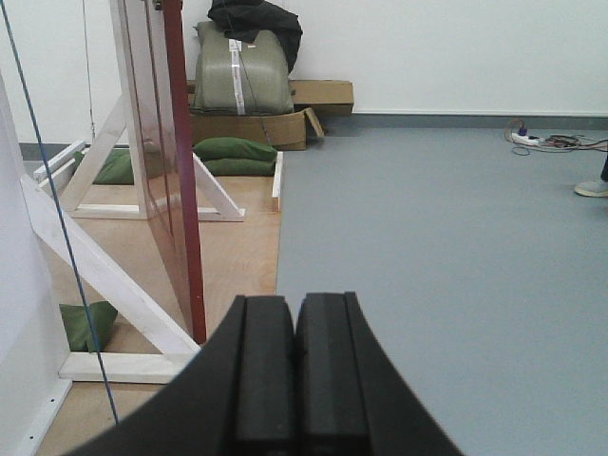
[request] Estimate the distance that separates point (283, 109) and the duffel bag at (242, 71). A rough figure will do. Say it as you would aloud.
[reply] Thirty-four centimetres.
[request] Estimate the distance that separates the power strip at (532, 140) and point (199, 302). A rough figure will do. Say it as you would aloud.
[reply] Two hundred eighty-three centimetres.
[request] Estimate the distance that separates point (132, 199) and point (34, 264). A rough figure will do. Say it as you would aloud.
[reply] One hundred twenty-four centimetres.
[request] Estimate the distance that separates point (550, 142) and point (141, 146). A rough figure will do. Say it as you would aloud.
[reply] Two hundred seventy-six centimetres.
